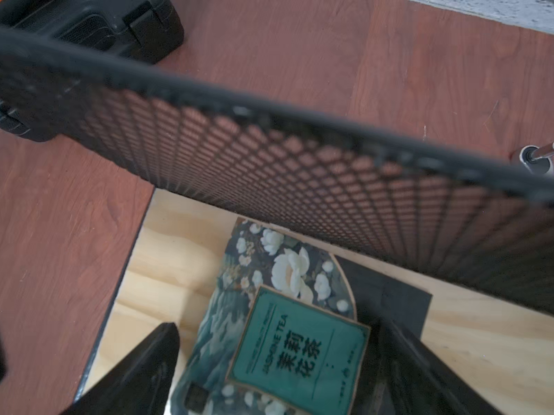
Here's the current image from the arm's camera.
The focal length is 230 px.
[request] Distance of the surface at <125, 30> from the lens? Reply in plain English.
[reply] From the viewpoint of this photo, the surface at <125, 30> is 0.266 m away.
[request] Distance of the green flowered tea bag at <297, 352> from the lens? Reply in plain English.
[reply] From the viewpoint of this photo, the green flowered tea bag at <297, 352> is 0.090 m away.
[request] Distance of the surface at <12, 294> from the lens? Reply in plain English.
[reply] From the viewpoint of this photo, the surface at <12, 294> is 0.276 m away.
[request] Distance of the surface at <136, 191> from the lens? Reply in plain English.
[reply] From the viewpoint of this photo, the surface at <136, 191> is 0.286 m away.
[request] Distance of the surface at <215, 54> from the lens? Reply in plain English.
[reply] From the viewpoint of this photo, the surface at <215, 54> is 0.311 m away.
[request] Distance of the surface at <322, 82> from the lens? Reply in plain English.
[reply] From the viewpoint of this photo, the surface at <322, 82> is 0.300 m away.
